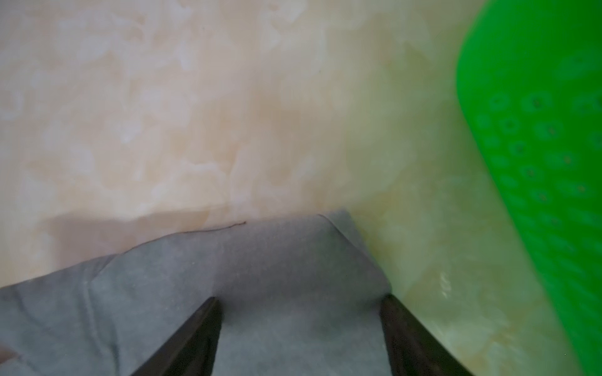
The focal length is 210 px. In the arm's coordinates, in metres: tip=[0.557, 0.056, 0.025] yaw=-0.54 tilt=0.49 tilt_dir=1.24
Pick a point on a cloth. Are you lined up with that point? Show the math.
Cloth: at (298, 282)
Going straight down, the gripper lands at: (297, 306)
Gap right in the picture ~ 0.000 m
Gap up in the picture ~ 0.010 m
Picture right, in the arm's axes = (cos(yaw), sin(yaw)) = (cos(-0.54), sin(-0.54)) = (0.858, -0.514)
Picture up, in the arm's axes = (-sin(yaw), cos(yaw)) = (0.514, 0.858)
Move = gap right * picture right + gap up * picture up = 0.000 * (0.858, -0.514) + 0.010 * (0.514, 0.858) = (0.005, 0.009) m
New position = tip + move = (0.557, 0.056) + (0.005, 0.009) = (0.562, 0.065) m
Distance to move = sqrt(0.005**2 + 0.009**2) = 0.010 m
Lined up (within 0.02 m)? 0.010 < 0.02, so yes
